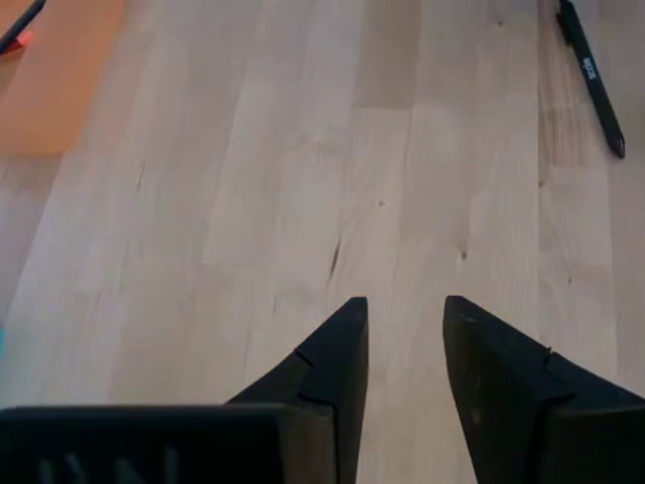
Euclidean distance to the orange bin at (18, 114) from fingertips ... 34.6 centimeters
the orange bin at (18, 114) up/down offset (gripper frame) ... up: 3.9 centimeters
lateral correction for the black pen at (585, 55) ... right
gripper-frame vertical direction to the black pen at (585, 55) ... up
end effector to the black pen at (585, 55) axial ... 26.4 centimeters
